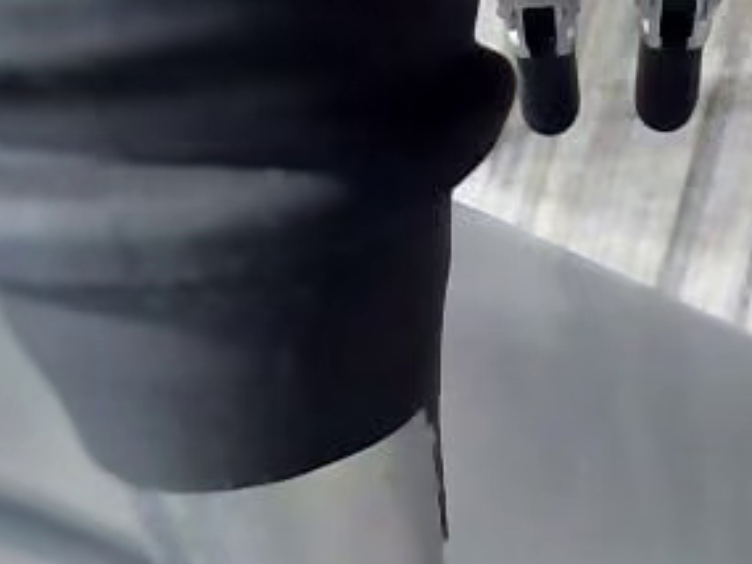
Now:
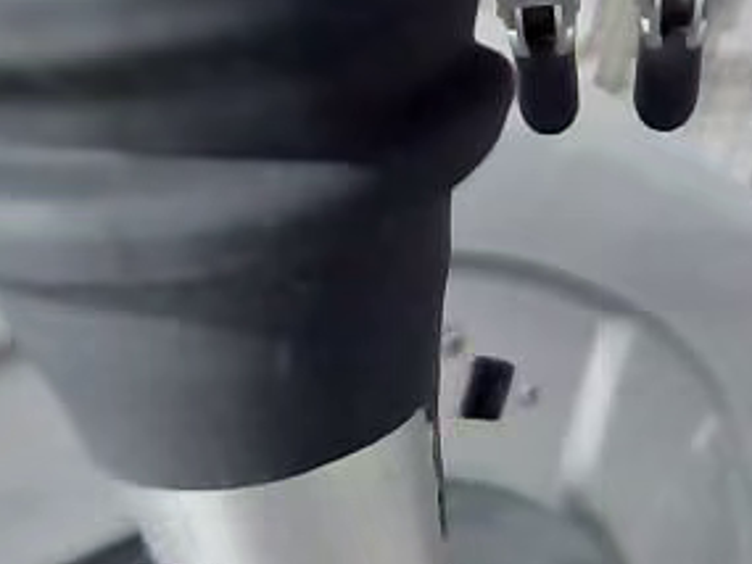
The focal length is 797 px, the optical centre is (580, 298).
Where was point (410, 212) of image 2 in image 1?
on the gripper
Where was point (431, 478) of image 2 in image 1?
on the gripper
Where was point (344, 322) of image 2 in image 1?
on the gripper
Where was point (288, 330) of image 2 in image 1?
on the gripper
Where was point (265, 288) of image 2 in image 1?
on the gripper
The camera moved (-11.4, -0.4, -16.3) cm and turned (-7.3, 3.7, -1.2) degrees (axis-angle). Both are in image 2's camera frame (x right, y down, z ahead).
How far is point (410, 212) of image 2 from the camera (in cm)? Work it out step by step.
In image 1: it moves with the camera, so can't triangulate
Depth by eye ≈ 6.1 cm
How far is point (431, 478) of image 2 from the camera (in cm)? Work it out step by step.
In image 1: it moves with the camera, so can't triangulate
Depth by eye ≈ 8.0 cm
